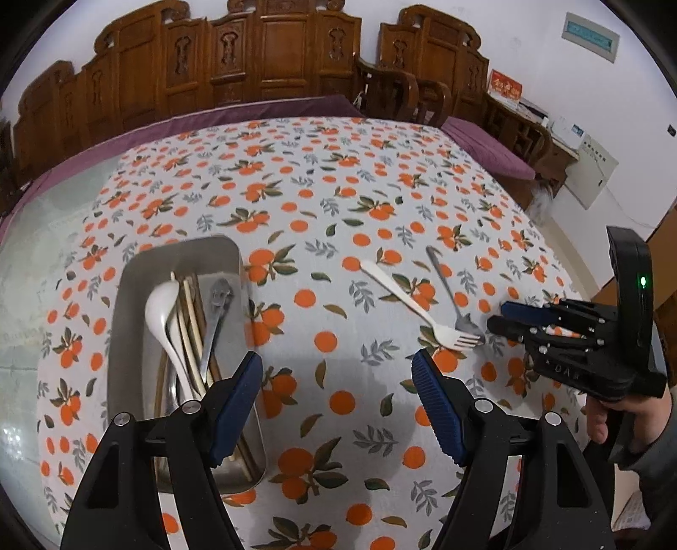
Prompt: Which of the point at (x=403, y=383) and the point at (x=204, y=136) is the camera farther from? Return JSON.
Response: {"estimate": "point at (x=204, y=136)"}

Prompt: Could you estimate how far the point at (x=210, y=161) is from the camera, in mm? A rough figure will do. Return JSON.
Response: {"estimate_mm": 382}

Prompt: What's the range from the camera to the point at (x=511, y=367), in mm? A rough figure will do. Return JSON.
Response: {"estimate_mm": 234}

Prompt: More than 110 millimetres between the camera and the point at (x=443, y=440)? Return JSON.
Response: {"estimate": false}

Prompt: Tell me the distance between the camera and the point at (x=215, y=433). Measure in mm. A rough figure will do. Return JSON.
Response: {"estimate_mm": 66}

